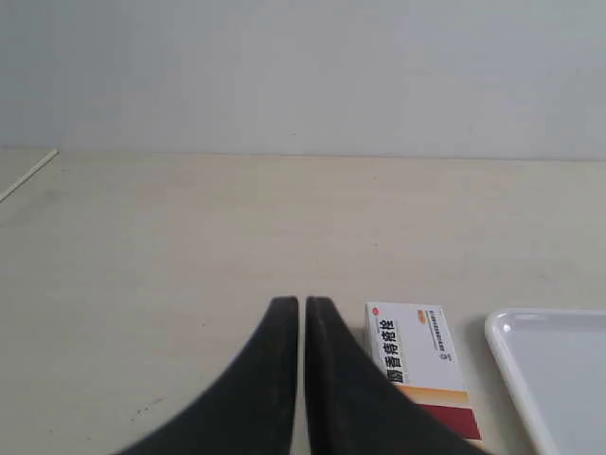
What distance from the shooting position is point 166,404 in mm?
324

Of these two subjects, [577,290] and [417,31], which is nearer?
[577,290]

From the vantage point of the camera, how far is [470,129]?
647 mm

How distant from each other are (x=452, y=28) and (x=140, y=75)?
1.320 ft

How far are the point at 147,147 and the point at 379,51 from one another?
0.355 meters

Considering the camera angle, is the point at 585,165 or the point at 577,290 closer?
the point at 577,290

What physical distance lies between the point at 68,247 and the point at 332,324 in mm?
461

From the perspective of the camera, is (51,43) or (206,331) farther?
(51,43)

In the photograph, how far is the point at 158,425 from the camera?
31.0 cm

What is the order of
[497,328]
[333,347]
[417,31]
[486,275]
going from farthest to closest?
[417,31] → [486,275] → [497,328] → [333,347]

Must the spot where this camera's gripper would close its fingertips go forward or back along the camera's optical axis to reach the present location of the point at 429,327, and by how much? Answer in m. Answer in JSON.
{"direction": "forward", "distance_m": 0.223}

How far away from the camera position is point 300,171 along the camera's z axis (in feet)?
2.111

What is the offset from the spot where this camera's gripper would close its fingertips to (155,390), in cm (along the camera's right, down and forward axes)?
(-10.5, 9.8, 21.4)

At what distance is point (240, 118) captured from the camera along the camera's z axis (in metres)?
0.652

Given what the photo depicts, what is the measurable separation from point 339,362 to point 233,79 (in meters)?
0.578

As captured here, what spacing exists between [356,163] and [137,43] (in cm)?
33.0

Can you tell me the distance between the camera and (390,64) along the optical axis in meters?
0.600

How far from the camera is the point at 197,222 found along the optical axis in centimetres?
53.1

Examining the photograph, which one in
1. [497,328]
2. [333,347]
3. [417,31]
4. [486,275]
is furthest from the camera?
[417,31]

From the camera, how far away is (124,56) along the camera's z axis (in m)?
0.610

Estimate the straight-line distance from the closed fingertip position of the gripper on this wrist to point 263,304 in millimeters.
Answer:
297

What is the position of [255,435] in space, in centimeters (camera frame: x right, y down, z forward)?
(-0.6, 3.0, 6.1)

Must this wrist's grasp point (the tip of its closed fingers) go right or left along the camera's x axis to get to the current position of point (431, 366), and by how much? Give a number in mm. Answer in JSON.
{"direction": "right", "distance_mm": 84}

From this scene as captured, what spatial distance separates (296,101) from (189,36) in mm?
158

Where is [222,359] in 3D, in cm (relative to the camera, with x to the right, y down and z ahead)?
(-6.0, 11.7, 35.7)

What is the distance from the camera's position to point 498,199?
22.48 inches

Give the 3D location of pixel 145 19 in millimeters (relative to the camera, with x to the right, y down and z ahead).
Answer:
(-193, -231, 582)
